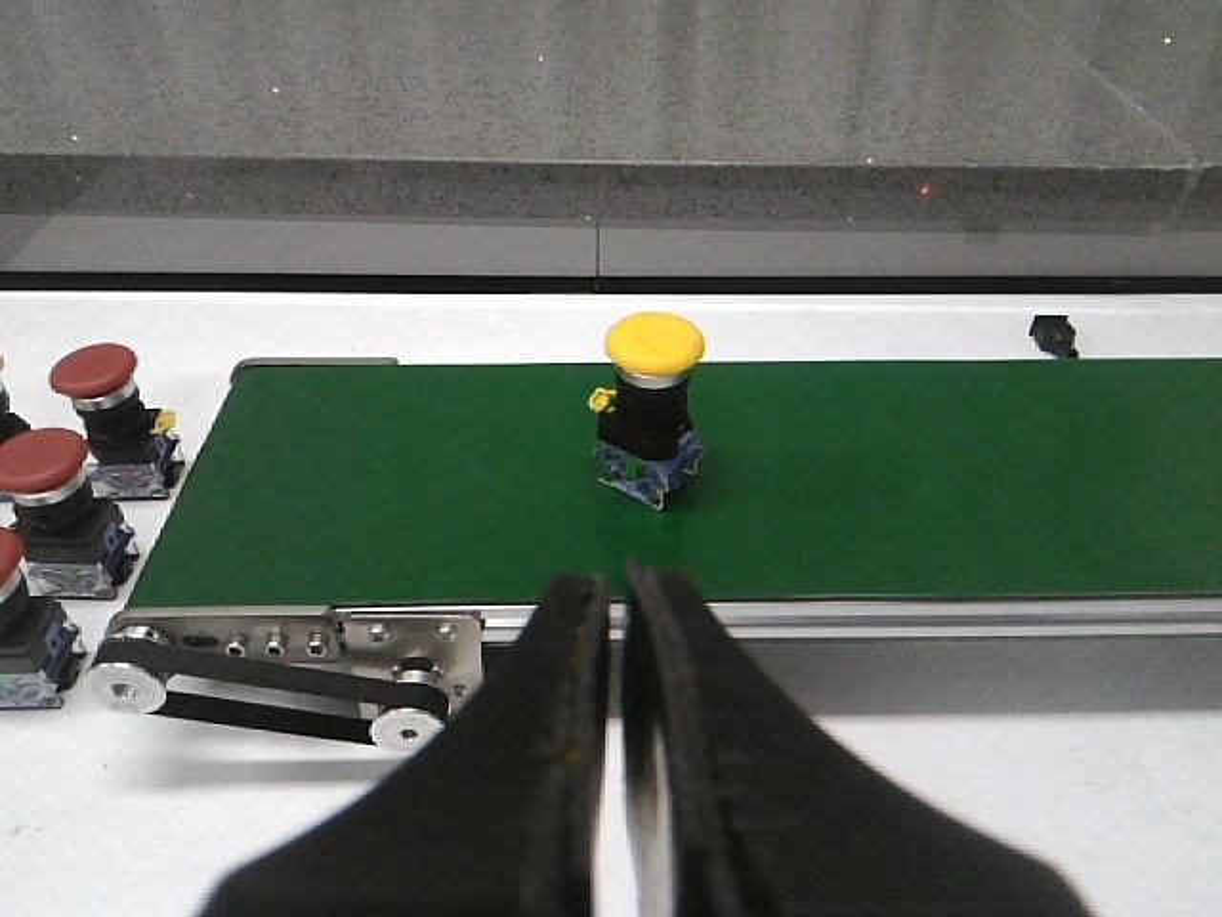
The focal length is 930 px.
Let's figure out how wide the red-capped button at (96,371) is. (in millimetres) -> Looks like 35 millimetres.
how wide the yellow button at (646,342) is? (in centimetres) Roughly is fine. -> That'd be about 4 centimetres.
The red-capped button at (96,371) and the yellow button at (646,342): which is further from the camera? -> The more distant is the red-capped button.
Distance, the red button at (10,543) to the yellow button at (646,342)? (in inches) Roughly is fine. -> It comes to 10 inches.
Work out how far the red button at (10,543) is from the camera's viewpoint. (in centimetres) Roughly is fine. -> The depth is 35 centimetres.
